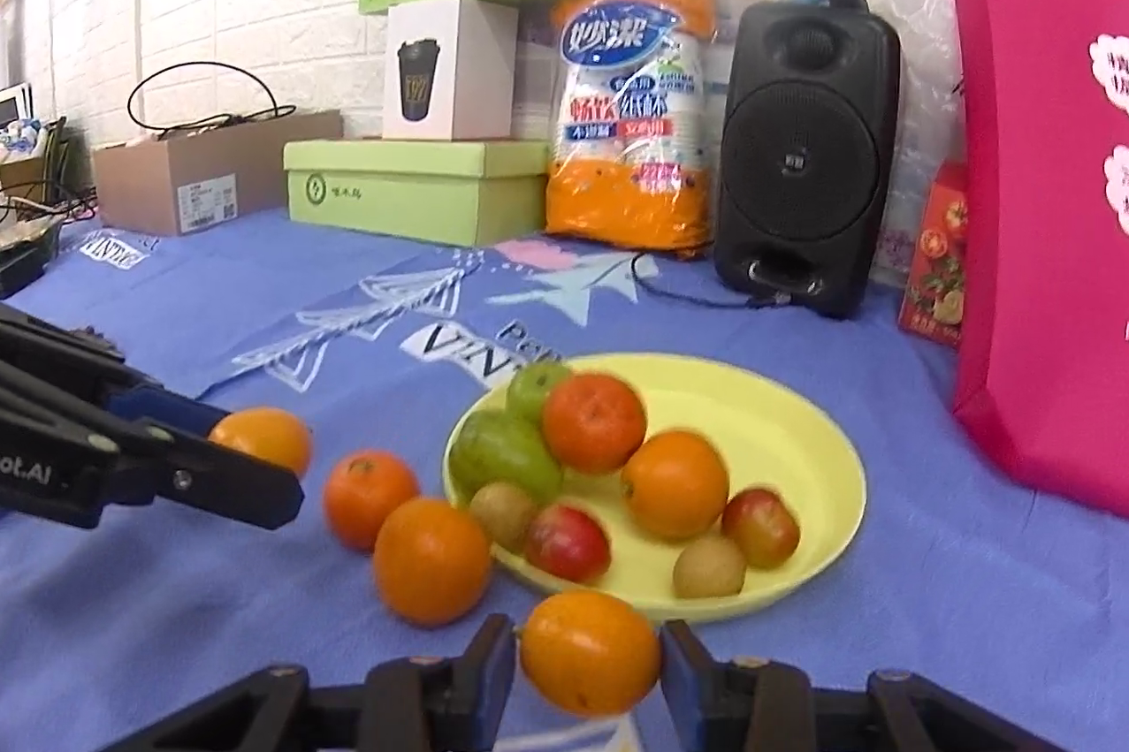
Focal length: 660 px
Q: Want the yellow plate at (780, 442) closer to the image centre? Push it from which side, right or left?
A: right
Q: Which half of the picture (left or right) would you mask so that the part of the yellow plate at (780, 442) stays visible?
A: left
